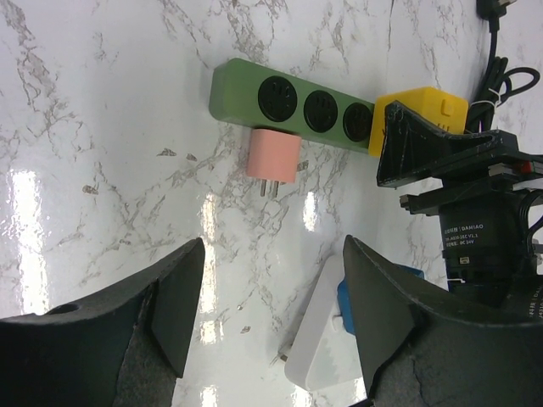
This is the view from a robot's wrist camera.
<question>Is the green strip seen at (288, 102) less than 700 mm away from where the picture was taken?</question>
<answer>yes</answer>
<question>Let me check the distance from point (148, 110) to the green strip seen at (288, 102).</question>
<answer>113 mm</answer>
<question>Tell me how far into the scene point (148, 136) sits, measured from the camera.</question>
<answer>258 mm</answer>
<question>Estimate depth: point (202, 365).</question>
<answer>308 mm</answer>
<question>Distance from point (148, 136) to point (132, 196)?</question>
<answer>49 mm</answer>
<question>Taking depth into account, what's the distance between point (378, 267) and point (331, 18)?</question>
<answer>299 mm</answer>
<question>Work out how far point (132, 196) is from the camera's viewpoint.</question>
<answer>258 mm</answer>
